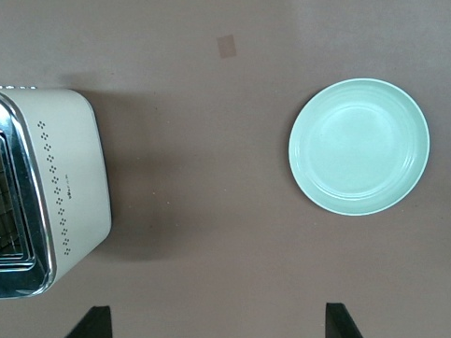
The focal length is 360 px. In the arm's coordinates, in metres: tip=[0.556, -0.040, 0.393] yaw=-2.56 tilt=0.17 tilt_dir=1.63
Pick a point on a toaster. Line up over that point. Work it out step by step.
Toaster: pixel (54, 190)
Where the gripper would land: (259, 154)
Error right in the picture ≈ -0.237 m
Error up in the picture ≈ -0.014 m
Picture right, in the arm's axes = (cos(yaw), sin(yaw)) = (cos(-2.56), sin(-2.56)) = (-0.836, -0.549)
Picture up, in the arm's axes = (-sin(yaw), cos(yaw)) = (0.549, -0.836)
Move = error right * picture right + error up * picture up = -0.237 * (-0.836, -0.549) + (-0.014) * (0.549, -0.836) = (0.190, 0.142) m
Goal = tip + move = (0.556, -0.040) + (0.190, 0.142) = (0.746, 0.102) m
Distance to move = sqrt(0.190^2 + 0.142^2) = 0.237 m
Already lined up (within 0.02 m)? 0.237 >= 0.02, so no
